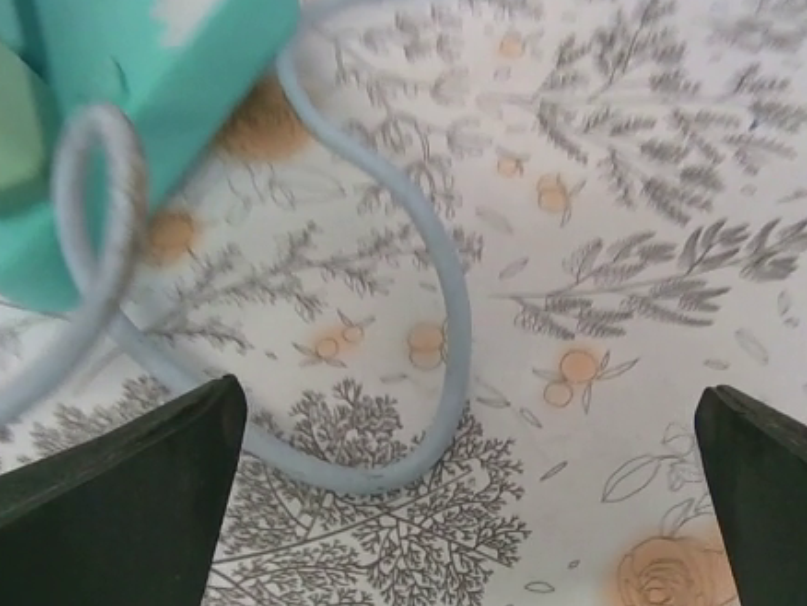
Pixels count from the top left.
- the teal strip at <140, 19> L/R: Left.
